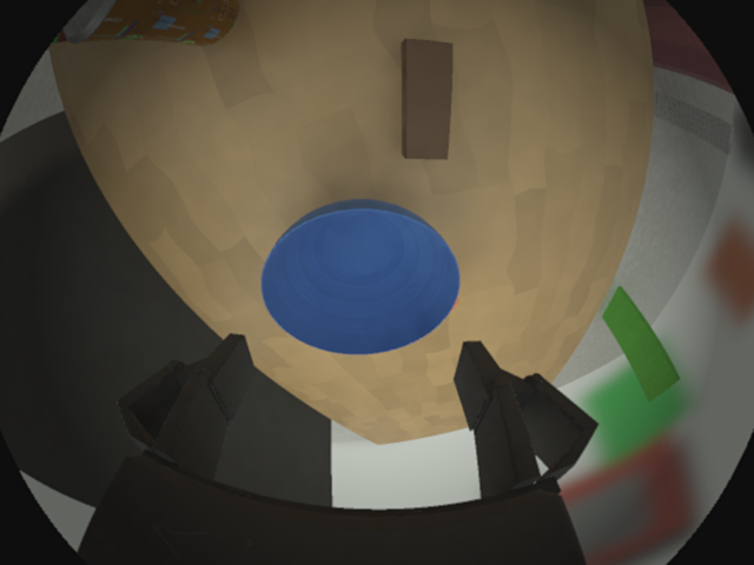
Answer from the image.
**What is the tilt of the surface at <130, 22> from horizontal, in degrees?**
90

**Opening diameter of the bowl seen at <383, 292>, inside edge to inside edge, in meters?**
0.159

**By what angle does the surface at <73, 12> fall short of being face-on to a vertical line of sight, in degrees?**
0

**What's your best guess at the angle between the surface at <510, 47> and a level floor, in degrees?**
0

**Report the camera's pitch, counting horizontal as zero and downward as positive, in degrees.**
47

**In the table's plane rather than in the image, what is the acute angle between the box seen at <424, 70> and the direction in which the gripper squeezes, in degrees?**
87

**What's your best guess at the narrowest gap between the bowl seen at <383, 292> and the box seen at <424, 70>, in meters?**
0.041

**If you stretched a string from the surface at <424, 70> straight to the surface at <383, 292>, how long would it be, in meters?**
0.221

